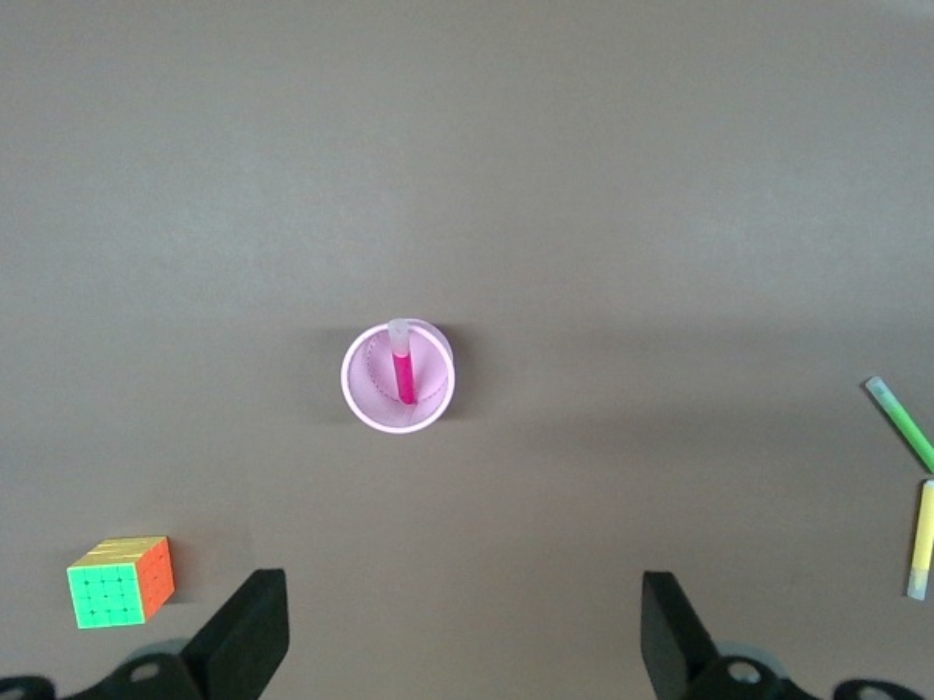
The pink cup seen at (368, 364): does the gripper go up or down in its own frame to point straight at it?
Up.
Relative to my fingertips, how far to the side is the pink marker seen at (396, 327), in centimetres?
7.1 cm left.
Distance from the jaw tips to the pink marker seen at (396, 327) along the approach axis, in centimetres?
30.2 cm.
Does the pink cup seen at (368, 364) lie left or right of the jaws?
Left.
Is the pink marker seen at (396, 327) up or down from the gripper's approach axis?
Up.
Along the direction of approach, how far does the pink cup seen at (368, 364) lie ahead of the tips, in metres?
0.389 m.
